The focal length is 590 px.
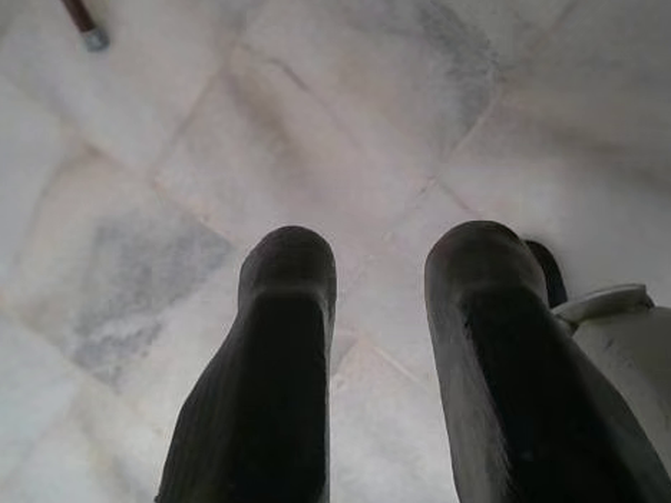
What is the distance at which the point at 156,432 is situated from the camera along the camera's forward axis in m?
0.663

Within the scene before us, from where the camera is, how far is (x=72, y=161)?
0.656 meters

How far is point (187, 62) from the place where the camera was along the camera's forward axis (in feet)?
2.023

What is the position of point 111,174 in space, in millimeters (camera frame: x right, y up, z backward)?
(-249, 86, -647)

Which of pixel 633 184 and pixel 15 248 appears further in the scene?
pixel 15 248

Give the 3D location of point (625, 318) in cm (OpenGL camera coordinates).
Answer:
(10.6, -2.4, -21.2)

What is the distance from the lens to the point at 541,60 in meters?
0.552

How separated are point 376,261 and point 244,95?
0.222 m

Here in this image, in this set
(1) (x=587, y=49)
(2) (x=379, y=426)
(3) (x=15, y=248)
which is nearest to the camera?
(1) (x=587, y=49)

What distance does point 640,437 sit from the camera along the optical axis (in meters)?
0.064

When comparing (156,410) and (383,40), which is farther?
(156,410)

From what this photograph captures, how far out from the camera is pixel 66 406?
0.686 metres

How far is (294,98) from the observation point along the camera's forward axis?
0.599m

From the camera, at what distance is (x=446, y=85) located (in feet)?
1.871

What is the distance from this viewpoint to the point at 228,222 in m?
0.625

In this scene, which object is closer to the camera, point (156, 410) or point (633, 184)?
point (633, 184)

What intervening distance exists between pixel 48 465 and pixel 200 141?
16.69 inches

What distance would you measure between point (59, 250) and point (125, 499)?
29.6 centimetres

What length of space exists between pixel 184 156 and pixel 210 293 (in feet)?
0.490

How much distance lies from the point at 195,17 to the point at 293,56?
4.53 inches

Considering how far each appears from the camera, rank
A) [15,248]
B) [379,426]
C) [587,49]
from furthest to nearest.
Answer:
1. [15,248]
2. [379,426]
3. [587,49]

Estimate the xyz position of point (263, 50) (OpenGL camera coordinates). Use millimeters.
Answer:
(-75, 208, -600)
